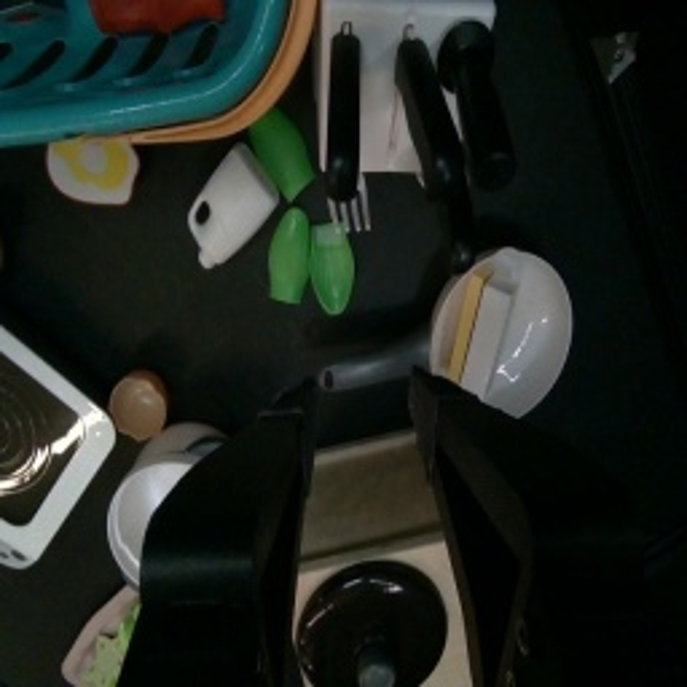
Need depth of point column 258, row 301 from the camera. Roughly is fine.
~0.33 metres.

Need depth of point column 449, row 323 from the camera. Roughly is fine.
~0.34 metres.

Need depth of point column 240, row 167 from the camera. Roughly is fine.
~0.28 metres.

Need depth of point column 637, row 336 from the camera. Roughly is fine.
~0.37 metres.

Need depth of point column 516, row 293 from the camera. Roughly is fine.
~0.33 metres.

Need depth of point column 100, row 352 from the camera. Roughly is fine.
~0.34 metres.

